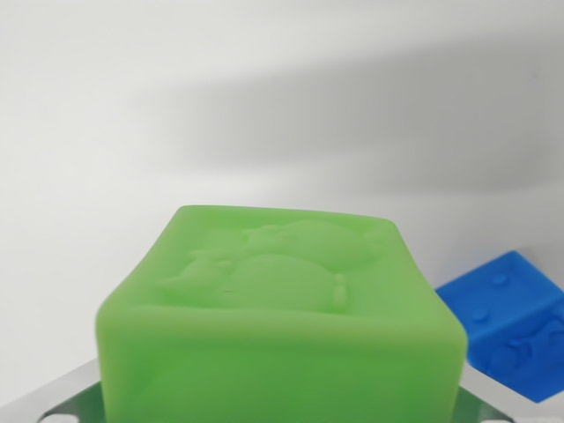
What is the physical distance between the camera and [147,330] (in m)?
0.068

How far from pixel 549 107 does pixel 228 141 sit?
0.167m

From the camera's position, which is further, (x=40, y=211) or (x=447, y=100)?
(x=40, y=211)

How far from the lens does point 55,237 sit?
25.7 centimetres

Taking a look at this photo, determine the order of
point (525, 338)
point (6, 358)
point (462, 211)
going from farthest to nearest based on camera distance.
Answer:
1. point (6, 358)
2. point (462, 211)
3. point (525, 338)

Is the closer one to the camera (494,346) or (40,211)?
(494,346)

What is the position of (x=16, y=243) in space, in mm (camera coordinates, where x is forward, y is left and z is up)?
(259, 157, -18)

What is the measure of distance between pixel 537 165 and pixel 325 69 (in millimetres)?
123

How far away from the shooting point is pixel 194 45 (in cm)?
22.6

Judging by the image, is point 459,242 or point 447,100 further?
point 459,242

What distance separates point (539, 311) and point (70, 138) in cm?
25.0

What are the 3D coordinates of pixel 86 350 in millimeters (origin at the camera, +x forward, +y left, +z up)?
(279, 126, -85)

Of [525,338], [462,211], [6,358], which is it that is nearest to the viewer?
[525,338]

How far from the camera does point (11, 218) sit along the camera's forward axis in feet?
0.835

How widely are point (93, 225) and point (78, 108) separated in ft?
0.211

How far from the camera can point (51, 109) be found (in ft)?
0.774

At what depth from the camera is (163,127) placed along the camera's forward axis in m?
0.238

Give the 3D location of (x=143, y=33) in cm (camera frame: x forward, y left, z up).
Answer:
(22.4, 7.3, 8.9)

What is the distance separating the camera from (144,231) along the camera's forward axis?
255mm

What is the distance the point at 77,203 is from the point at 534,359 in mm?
251

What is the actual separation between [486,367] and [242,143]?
0.167m

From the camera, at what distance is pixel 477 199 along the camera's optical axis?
24.5 centimetres

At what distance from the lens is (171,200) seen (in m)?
0.249
